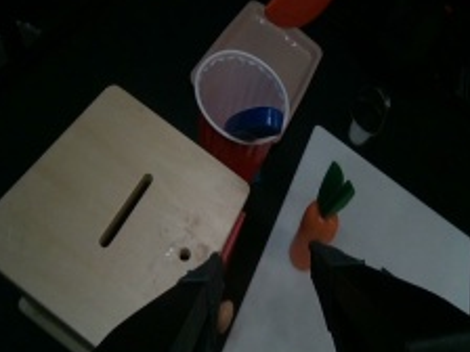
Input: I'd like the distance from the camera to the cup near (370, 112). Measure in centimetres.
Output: Approximately 50.7 centimetres.
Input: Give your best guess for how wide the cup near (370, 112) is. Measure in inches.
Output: Approximately 1.9 inches.
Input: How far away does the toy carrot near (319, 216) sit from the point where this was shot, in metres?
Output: Approximately 0.335 metres.
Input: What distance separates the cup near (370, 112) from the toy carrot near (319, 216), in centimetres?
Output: Approximately 23.5 centimetres.
